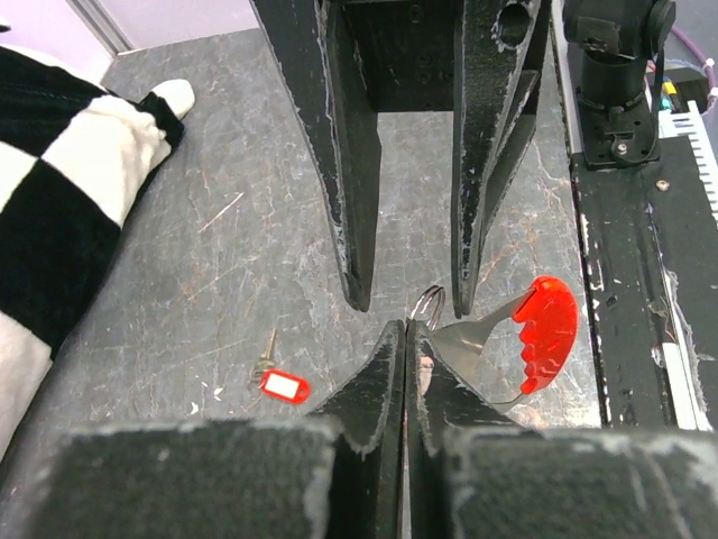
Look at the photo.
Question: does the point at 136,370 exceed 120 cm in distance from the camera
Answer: no

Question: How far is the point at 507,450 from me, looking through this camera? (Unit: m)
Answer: 0.031 m

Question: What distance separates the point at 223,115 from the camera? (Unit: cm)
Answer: 68.7 cm

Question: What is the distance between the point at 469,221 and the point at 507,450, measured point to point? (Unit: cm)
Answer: 10.5 cm

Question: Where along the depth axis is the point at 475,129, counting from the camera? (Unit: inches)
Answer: 4.8 in

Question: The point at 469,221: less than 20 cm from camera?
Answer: yes

